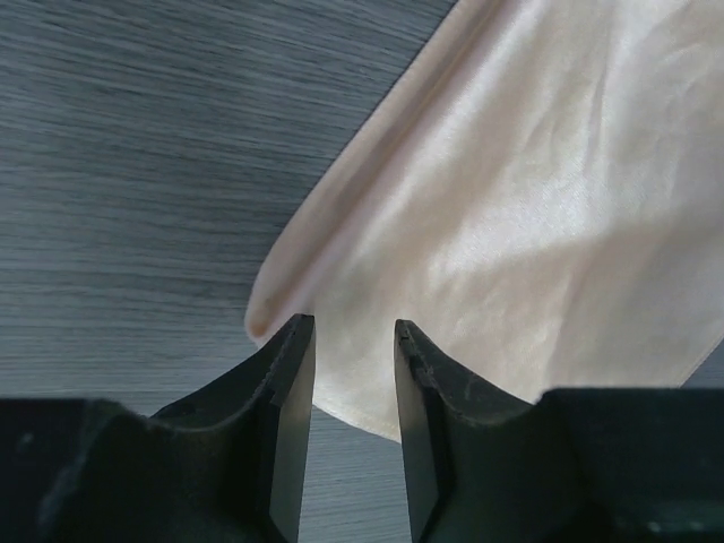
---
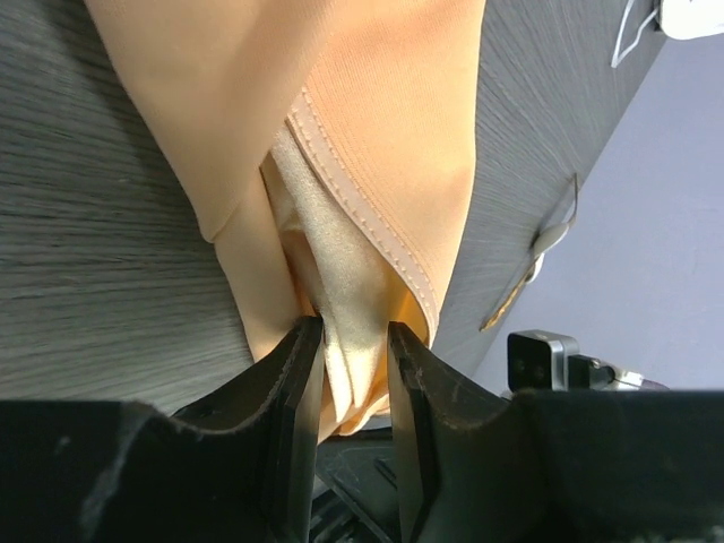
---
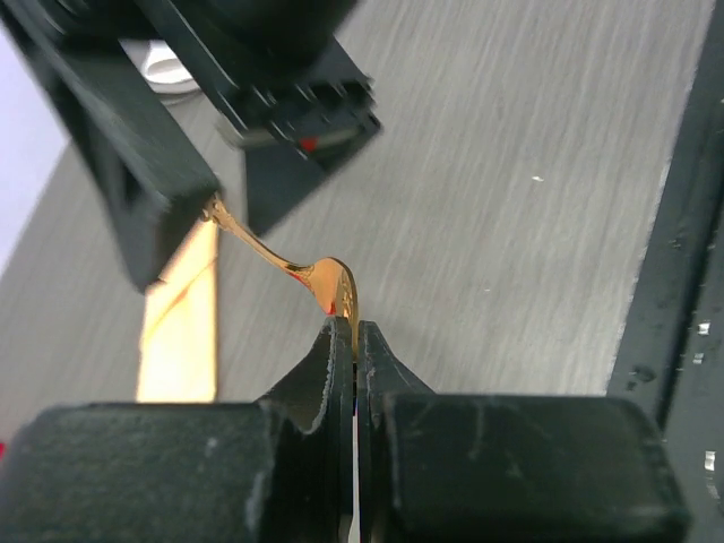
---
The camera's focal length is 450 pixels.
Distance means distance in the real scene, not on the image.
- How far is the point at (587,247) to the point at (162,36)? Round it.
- 35 cm
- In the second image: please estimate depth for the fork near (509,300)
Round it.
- 51 cm
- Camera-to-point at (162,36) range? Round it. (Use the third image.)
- 13 cm
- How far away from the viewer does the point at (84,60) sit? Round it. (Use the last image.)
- 12 cm
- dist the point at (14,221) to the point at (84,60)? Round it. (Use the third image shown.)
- 59 cm
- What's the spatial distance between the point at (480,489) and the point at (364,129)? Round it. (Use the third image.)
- 17 cm
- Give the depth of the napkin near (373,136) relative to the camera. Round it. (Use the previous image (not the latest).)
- 12 cm
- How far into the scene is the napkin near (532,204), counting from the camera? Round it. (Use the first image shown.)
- 19 cm
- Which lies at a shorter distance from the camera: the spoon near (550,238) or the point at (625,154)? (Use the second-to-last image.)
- the spoon near (550,238)
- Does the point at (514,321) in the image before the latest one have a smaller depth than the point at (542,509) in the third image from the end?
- no
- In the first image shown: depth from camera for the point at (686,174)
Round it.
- 22 cm
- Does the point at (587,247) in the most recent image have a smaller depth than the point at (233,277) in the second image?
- no
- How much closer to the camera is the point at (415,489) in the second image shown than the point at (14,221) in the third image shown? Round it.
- 49 cm
